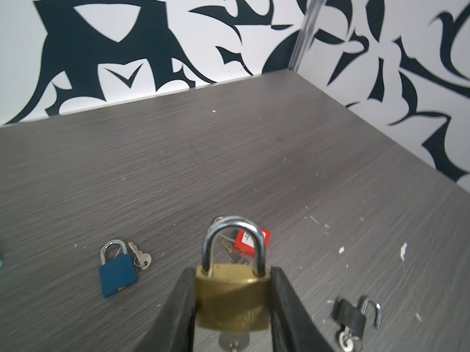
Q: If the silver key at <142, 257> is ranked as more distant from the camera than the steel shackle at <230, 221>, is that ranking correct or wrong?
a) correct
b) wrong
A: a
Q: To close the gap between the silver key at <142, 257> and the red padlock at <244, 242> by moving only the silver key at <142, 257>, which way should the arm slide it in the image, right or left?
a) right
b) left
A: a
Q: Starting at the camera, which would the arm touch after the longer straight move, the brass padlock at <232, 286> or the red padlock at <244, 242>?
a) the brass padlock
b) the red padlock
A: b
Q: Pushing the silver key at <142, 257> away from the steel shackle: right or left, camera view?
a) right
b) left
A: b
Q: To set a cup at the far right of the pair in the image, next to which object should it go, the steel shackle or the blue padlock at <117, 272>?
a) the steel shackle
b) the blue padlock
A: a
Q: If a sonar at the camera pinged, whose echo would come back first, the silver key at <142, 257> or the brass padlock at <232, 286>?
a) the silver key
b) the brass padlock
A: b
